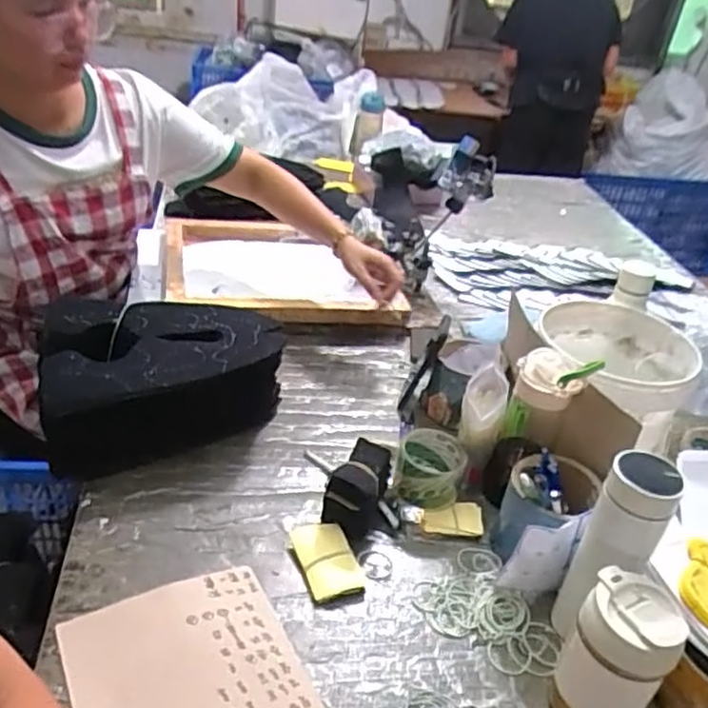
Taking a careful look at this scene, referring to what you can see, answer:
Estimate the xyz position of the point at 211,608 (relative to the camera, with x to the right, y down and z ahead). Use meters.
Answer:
(-0.145, 0.260, 0.680)

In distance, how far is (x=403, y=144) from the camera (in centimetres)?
162.0

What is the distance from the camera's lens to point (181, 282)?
1.113 meters

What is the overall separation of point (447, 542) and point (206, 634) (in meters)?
0.301

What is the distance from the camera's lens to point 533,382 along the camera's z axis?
0.774 m

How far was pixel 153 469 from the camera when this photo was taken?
2.716 feet

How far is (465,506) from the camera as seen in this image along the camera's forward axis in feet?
2.757

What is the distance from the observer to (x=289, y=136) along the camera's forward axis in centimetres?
187.9

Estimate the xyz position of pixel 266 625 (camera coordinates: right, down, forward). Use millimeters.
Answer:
(-89, 277, 679)

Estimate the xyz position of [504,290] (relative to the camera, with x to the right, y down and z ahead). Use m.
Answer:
(0.305, -0.128, 1.347)

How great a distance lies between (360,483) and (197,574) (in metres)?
0.200

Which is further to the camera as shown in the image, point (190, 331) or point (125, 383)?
point (190, 331)

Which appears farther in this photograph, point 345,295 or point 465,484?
point 345,295

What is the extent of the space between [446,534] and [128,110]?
763 millimetres

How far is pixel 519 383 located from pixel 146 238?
34.77 inches

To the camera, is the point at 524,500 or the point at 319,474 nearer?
the point at 524,500

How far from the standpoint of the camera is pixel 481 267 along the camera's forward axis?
4.788ft

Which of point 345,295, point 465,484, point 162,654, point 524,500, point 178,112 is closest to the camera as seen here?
point 162,654

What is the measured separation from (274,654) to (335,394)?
44.3 centimetres

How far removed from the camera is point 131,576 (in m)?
0.703

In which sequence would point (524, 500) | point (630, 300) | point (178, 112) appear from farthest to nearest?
point (178, 112), point (630, 300), point (524, 500)

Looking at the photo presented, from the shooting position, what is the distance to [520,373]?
782 millimetres

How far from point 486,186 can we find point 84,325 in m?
0.736
